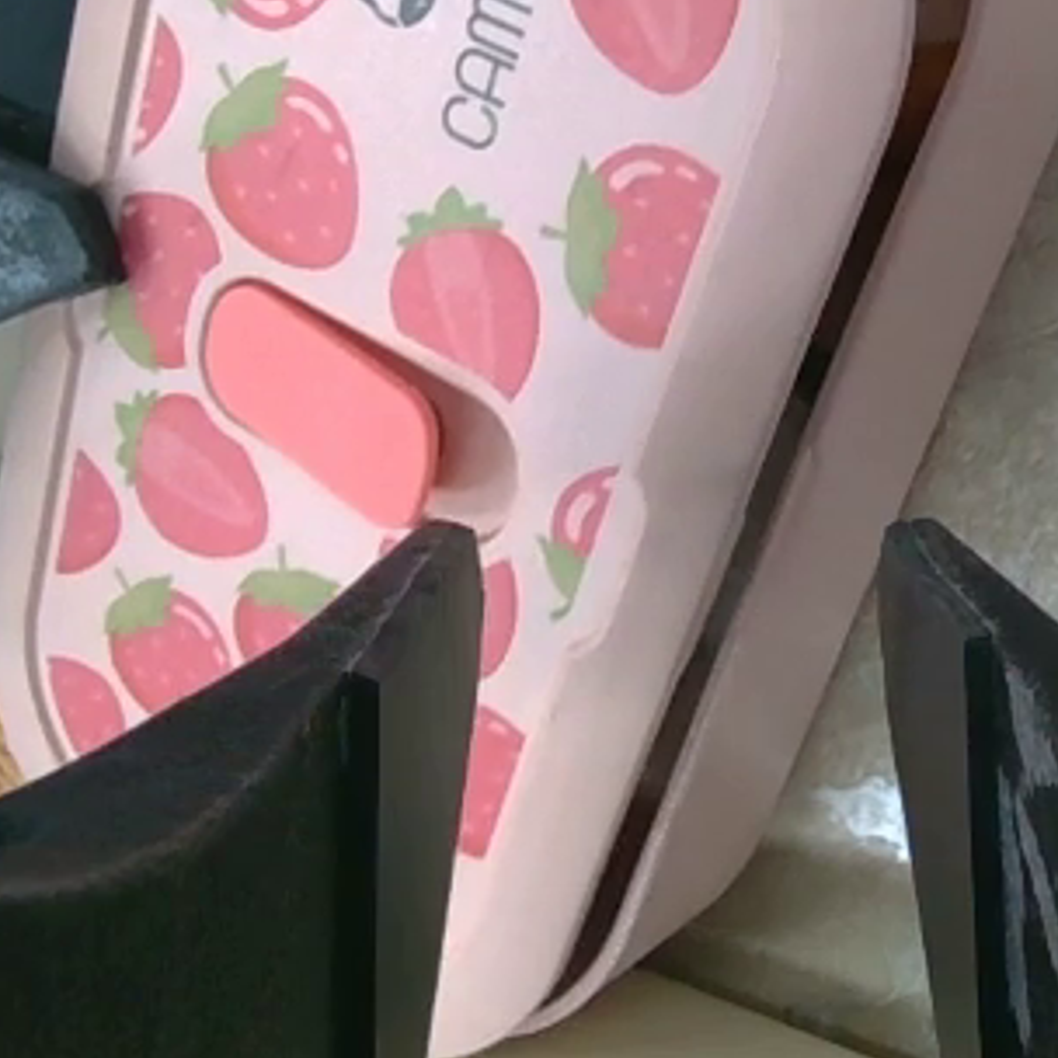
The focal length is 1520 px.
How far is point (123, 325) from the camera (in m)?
0.194
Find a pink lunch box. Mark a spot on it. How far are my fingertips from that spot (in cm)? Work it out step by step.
Where the fingertips would meet: pixel (680, 595), depth ≈ 14.8 cm
Pink lunch box: pixel (582, 1), depth ≈ 15.3 cm
Ahead = object depth - fingertip depth = 15.3 - 14.8 = 0.5 cm
Right of the fingertips ≈ -1.0 cm
Down from the fingertips ≈ -5.9 cm
Distance = √(ahead² + right² + down²) = √(0.5² + (-1.0)² + (-5.9)²) = 6.0 cm
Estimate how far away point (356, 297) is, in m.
0.173
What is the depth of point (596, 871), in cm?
18.7
